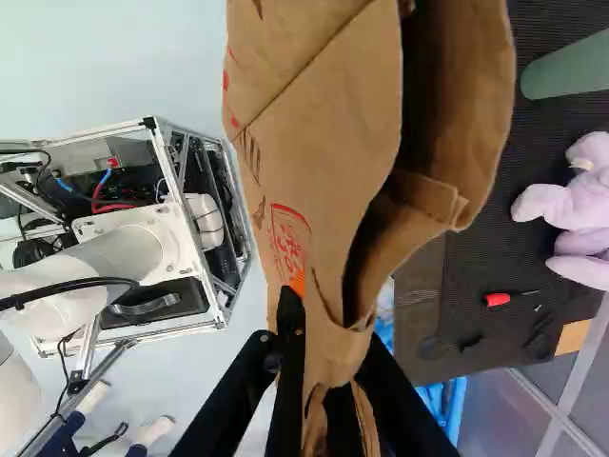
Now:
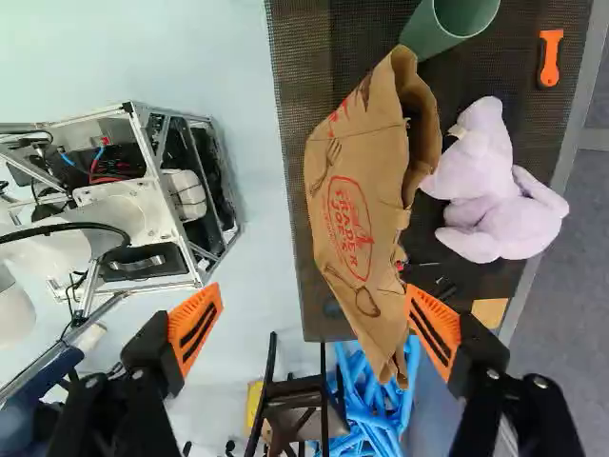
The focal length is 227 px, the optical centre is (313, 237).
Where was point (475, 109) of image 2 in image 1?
[592, 143]
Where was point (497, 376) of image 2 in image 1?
on the gripper
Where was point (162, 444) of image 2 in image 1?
on the gripper
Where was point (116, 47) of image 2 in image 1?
[148, 78]
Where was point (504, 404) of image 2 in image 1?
on the gripper
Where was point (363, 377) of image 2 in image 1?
hidden
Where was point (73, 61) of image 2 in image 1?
[96, 91]
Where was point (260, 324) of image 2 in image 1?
hidden
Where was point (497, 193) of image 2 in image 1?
out of view
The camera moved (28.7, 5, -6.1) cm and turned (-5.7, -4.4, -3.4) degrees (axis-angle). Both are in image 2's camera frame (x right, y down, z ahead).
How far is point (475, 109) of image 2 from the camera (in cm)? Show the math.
Match in image 1: (592, 143)
Lens distortion: too large to triangulate
Depth by eye ≈ 42.2 cm
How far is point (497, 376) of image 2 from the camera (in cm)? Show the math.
Match in image 1: it moves with the camera, so can't triangulate
Depth by eye ≈ 10.1 cm
